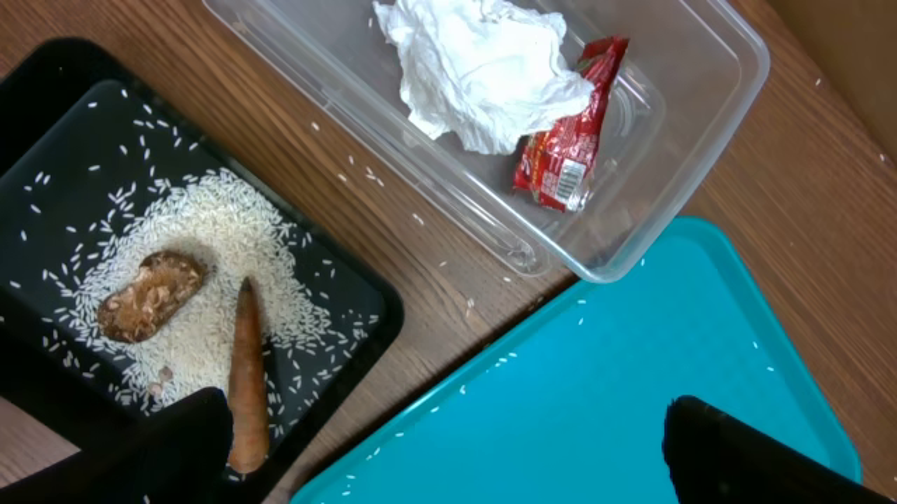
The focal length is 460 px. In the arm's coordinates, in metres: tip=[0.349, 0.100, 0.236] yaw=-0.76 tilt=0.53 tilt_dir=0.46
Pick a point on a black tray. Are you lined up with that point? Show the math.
Black tray: at (58, 139)
Spot straight below the gripper: (382, 311)
Gap right in the image ≈ -0.211 m
Gap up in the image ≈ 0.111 m
Image right, in the arm's axes = (cos(yaw), sin(yaw)) = (cos(-0.76), sin(-0.76)) = (0.725, -0.689)
Image up, in the arm's axes = (-sin(yaw), cos(yaw)) = (0.689, 0.725)
Move = gap right * image right + gap up * image up = -0.211 * (0.725, -0.689) + 0.111 * (0.689, 0.725) = (-0.076, 0.226) m
New position = tip + move = (0.349, 0.100) + (-0.076, 0.226) = (0.273, 0.326) m
Distance to move = sqrt((-0.076)^2 + 0.226^2) = 0.238 m
Lined up (within 0.02 m)? 0.238 >= 0.02, so no
